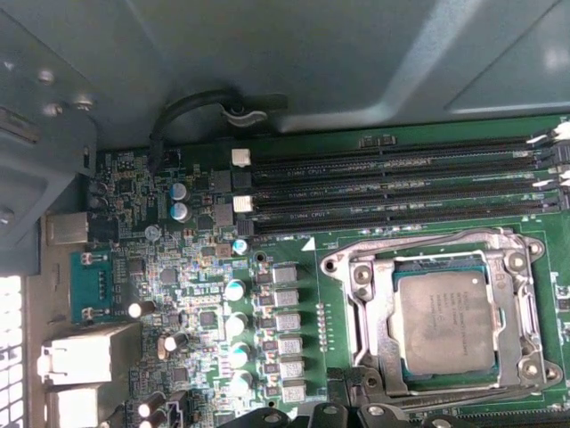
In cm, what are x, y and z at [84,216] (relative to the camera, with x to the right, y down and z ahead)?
(-8.1, -0.1, 14.1)

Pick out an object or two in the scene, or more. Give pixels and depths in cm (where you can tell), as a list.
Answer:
- thin wire locking lever [463,395]
- cpu cover [379,316]: 15.5 cm

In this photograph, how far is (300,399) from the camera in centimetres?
15.2

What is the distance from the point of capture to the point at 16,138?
0.309 feet

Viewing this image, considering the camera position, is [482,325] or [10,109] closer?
[10,109]

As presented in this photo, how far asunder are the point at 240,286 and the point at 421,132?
112mm

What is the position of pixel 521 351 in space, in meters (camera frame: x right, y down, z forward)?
(0.103, 0.058, 0.152)

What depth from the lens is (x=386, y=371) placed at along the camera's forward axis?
152 mm

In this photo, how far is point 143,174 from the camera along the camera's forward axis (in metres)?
0.168

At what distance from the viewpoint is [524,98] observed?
15.3 cm

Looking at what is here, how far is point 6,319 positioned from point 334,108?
15.0 centimetres

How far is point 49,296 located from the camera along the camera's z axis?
13.9 centimetres

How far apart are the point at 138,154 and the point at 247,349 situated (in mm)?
105

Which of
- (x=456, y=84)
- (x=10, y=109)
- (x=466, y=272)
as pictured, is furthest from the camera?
(x=466, y=272)

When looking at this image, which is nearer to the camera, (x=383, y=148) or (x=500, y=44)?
(x=500, y=44)

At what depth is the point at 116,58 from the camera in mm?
102

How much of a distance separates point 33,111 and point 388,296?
0.477 ft

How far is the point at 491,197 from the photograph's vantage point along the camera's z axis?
0.534 feet
